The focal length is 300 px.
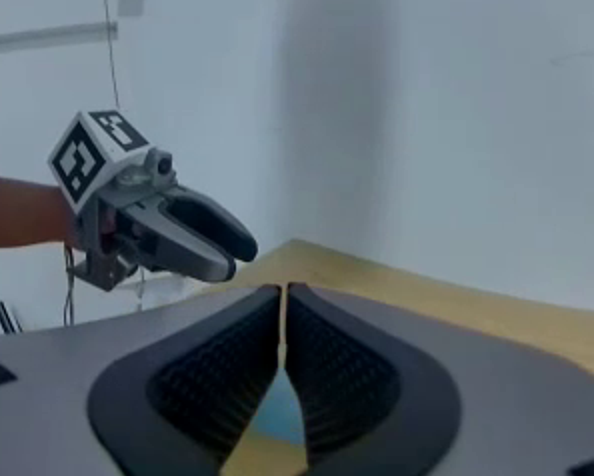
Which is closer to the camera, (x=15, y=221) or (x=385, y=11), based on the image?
(x=15, y=221)

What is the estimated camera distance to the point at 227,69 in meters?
0.620

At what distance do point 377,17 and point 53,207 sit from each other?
461mm

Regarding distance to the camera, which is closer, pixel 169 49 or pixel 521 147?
pixel 521 147

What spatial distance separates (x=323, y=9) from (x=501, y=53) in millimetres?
282

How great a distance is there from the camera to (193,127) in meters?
0.844

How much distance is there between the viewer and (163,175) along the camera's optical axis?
0.294m

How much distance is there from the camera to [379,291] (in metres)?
0.479

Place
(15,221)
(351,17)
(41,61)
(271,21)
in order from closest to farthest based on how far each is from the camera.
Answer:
(15,221), (351,17), (271,21), (41,61)

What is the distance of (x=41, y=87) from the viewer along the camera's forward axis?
77.2cm

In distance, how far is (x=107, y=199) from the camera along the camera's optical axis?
0.746 ft

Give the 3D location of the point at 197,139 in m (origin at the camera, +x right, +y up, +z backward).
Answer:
(-0.307, 0.289, -0.855)

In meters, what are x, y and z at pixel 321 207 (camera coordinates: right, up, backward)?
(0.047, 0.059, -0.594)

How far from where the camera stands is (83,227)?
0.242m

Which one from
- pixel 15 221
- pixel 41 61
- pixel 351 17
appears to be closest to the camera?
pixel 15 221

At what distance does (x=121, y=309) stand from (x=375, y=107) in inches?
48.77

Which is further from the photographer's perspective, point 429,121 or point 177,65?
point 177,65

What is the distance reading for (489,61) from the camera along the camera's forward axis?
27.0 centimetres

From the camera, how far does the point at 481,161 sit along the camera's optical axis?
33.6cm

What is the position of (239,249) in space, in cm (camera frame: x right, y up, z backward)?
(-5.7, -1.2, -30.6)

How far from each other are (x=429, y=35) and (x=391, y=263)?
0.366m

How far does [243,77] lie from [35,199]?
1.628ft

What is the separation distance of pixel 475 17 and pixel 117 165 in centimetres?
40.7
